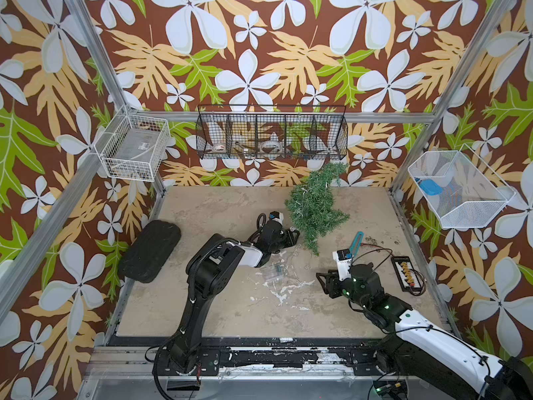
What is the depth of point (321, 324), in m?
0.84
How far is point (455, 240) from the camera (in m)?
0.87
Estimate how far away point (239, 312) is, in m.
0.86
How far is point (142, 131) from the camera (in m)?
0.95
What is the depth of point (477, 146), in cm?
77.6
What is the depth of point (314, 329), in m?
0.82
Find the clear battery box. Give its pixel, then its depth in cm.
(277, 272), 94.3 cm
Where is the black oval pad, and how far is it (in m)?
(145, 257), 0.918 m
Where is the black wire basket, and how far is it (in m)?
(229, 130), 0.981 m
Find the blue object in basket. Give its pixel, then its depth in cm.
(431, 188), 86.7 cm
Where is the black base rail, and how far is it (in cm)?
(173, 357), 65.5 cm
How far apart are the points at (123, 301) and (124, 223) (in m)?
0.30
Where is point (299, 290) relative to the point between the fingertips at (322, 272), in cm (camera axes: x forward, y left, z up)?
6.3, 7.0, -8.2
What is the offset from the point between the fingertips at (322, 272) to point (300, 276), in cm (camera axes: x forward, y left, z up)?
10.4, 6.1, -3.8
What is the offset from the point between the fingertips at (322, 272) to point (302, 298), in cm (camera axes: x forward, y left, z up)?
4.7, 5.9, -10.6
